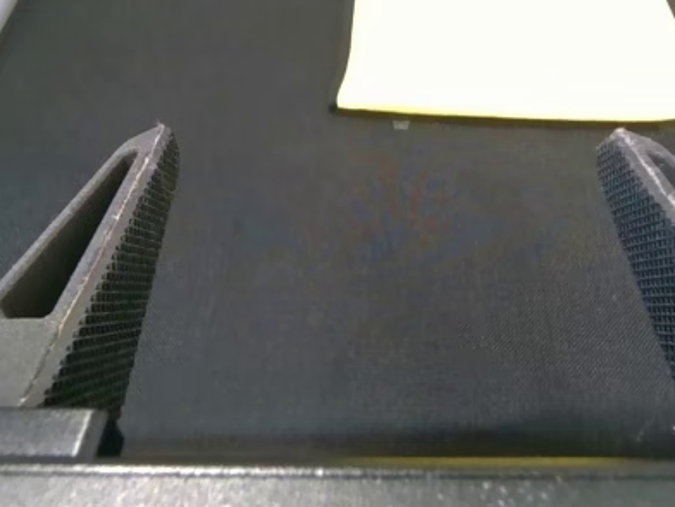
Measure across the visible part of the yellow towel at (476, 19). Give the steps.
True size ≈ 29.6 cm
Edge pixels: (353, 19), (674, 19)
Apparent size = 674 - 353 = 321 px
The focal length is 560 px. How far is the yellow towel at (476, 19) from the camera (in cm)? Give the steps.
Depth = focal length × true size / apparent size = 560 × 29.6 / 321 = 51.6 cm
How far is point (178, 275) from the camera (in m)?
0.37
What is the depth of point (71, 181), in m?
0.42
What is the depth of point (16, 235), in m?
0.39
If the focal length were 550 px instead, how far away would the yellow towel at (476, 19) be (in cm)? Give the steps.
Depth = focal length × true size / apparent size = 550 × 29.6 / 321 = 50.7 cm
